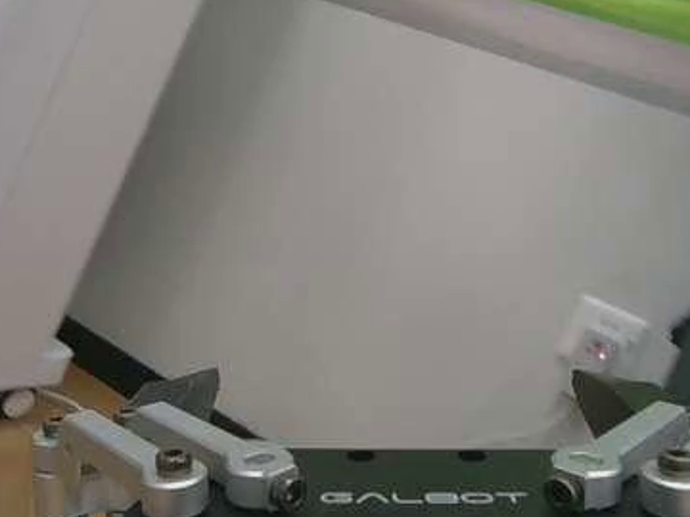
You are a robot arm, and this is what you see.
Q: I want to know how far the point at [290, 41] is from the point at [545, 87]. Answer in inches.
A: 15 inches
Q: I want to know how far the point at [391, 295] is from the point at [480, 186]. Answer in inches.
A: 7 inches
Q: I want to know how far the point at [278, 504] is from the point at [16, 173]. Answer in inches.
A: 28 inches
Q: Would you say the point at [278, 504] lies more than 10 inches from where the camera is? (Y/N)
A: N
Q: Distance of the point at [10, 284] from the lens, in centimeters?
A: 82 centimeters
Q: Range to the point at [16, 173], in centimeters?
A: 76 centimeters
